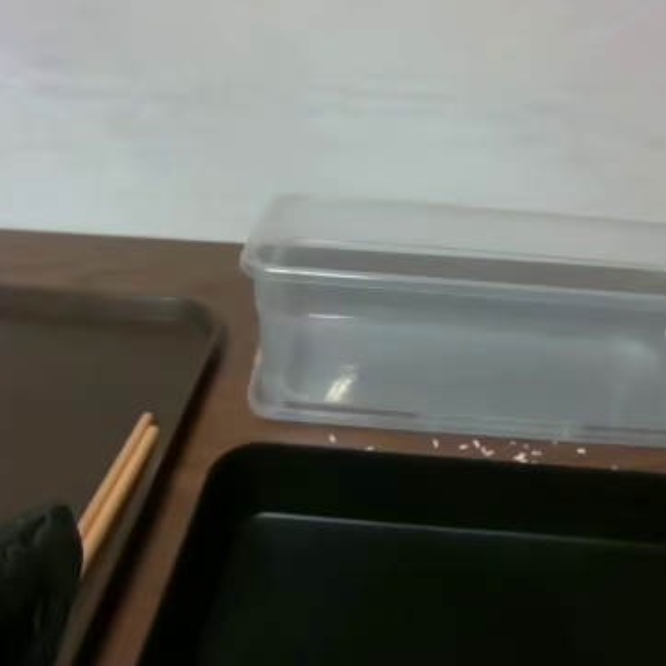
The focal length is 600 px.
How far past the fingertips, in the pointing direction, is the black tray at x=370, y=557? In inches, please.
5.9 inches.
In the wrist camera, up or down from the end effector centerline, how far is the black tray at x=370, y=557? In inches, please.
Down 6.0 inches.
